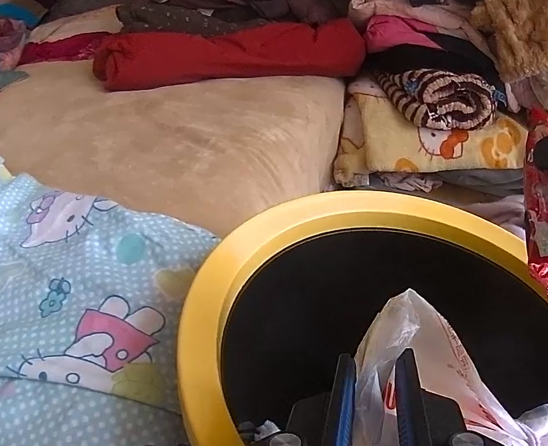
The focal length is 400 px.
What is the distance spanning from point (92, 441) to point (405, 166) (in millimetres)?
674

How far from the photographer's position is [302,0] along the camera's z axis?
75.4 cm

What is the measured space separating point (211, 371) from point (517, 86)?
2.528 feet

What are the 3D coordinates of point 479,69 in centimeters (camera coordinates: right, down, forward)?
(36.5, -30.5, 64.2)

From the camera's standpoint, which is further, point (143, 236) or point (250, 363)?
point (143, 236)

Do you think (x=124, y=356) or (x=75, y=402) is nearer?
(x=75, y=402)

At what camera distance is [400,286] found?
0.27m

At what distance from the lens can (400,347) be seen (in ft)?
0.36

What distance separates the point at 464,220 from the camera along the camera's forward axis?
0.909 ft

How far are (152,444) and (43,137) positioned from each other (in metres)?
0.49

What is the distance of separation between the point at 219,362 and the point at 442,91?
655 mm

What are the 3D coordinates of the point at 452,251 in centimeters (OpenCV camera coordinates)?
(13.4, 2.0, 27.9)

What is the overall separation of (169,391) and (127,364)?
27mm

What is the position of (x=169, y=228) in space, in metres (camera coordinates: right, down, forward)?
(-0.080, 0.003, 0.295)

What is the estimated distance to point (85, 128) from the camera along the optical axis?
0.52 metres

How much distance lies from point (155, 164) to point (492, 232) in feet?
1.07

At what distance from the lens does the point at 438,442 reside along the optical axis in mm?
68

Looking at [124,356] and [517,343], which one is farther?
[517,343]

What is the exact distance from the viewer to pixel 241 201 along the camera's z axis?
1.235 ft

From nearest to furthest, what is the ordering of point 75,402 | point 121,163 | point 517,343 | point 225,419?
point 225,419 → point 75,402 → point 517,343 → point 121,163

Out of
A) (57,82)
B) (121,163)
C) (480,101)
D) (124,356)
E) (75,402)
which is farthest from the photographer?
(57,82)

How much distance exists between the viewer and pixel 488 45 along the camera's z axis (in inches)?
25.14

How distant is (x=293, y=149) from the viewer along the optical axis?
0.50m
